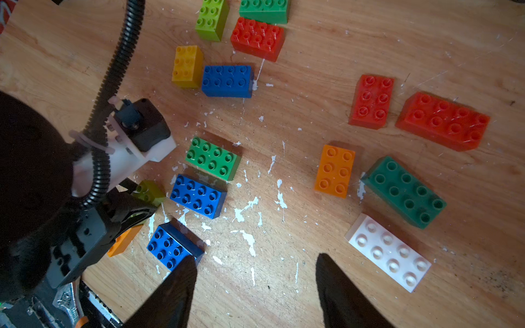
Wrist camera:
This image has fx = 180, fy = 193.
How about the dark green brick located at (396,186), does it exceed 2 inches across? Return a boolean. false
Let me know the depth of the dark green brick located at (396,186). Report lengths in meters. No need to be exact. ~0.18 meters
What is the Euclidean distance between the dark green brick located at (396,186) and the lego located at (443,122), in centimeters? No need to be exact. ~7 centimeters
